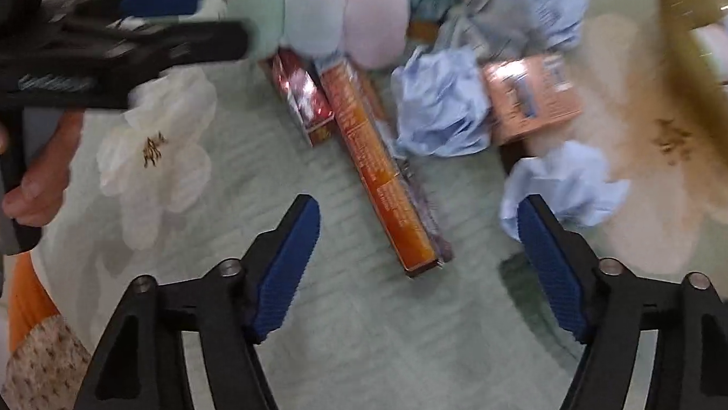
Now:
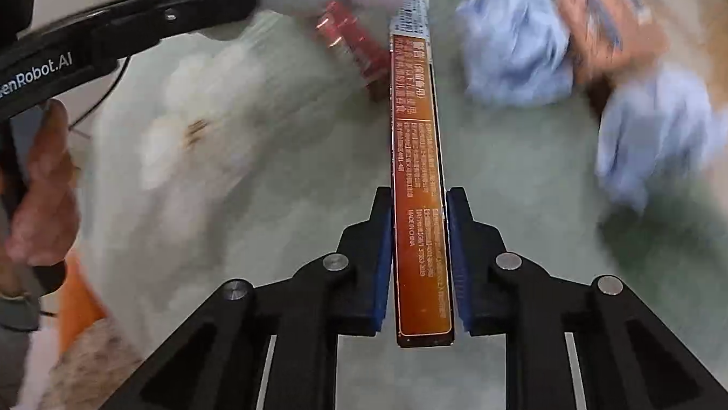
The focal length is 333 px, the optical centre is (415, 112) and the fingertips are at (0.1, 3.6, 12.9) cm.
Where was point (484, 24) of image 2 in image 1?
[415, 88]
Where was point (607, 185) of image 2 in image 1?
[509, 231]
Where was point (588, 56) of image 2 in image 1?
[505, 120]
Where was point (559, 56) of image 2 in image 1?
[478, 119]
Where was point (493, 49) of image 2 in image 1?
[420, 110]
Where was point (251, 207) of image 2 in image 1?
[204, 226]
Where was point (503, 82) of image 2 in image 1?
[428, 137]
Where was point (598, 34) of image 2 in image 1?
[515, 102]
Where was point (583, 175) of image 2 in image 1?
[490, 221]
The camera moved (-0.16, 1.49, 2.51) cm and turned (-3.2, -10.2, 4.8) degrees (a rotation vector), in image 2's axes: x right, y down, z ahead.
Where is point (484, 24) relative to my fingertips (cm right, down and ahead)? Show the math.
In image 1: (415, 88)
Lens distortion: too large to triangulate
Depth ≈ 12.7 cm
Right of the camera ≈ 2.8 cm
Down from the camera ≈ -3.5 cm
Offset = (right, down, depth) - fingertips = (2.8, -3.5, 12.7) - (0.1, 3.6, 12.9) = (2.7, -7.1, -0.2) cm
Would the fingertips close on that exact spot? no
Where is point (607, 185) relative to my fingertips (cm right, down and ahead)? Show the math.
In image 1: (509, 231)
Lens distortion: too large to triangulate
Depth ≈ 11.3 cm
Right of the camera ≈ 7.6 cm
Down from the camera ≈ 2.9 cm
Offset = (right, down, depth) - fingertips = (7.6, 2.9, 11.3) - (0.1, 3.6, 12.9) = (7.5, -0.7, -1.6) cm
Would the fingertips close on that exact spot? no
